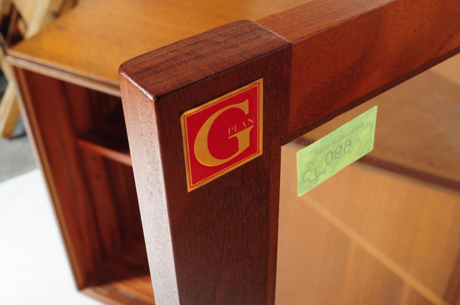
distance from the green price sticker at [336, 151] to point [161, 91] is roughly 4 inches
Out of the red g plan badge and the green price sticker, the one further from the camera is the green price sticker.
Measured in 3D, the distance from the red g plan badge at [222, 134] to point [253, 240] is 2 inches.
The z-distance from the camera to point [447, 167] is 13 inches.
